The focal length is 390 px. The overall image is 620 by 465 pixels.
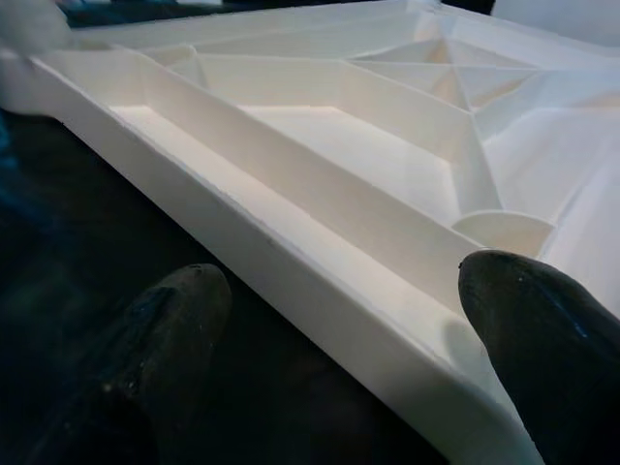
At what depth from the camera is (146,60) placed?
0.209m

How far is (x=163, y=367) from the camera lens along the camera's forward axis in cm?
6.6

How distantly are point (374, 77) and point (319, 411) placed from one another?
19.2 cm

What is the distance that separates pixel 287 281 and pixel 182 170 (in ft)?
0.189

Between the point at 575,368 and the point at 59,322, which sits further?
the point at 59,322

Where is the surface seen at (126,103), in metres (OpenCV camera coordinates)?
(-0.101, -0.069, 0.216)

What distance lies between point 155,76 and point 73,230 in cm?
9.6

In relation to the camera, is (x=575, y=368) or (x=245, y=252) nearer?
(x=575, y=368)

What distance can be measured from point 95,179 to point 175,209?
0.055 meters

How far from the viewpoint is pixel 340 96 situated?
0.253 metres

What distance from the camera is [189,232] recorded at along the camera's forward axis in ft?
0.511

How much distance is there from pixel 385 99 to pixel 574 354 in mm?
195

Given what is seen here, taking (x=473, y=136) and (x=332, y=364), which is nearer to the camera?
(x=332, y=364)

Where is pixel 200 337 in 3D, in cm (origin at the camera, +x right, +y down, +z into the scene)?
(-2.4, 2.4, 8.4)

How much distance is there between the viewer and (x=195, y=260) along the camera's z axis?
0.151 metres

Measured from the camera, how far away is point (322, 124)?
8.86 inches

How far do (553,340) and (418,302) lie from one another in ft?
0.227

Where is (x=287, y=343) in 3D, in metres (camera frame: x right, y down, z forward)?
(-0.008, 0.039, 0.132)

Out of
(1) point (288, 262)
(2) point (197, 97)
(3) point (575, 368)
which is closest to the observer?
(3) point (575, 368)

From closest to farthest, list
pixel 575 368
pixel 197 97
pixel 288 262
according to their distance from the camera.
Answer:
pixel 575 368 < pixel 288 262 < pixel 197 97

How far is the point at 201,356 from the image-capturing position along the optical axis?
3.31 inches

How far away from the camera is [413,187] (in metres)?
0.190

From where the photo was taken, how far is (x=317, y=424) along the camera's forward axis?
0.387ft
